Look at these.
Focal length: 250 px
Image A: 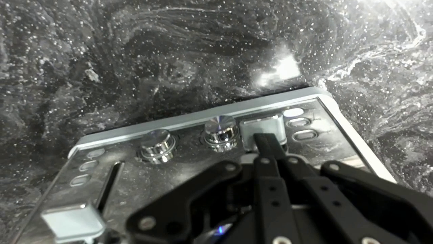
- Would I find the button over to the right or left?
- left
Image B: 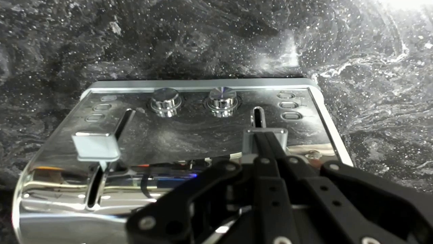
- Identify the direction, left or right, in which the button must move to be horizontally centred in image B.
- right
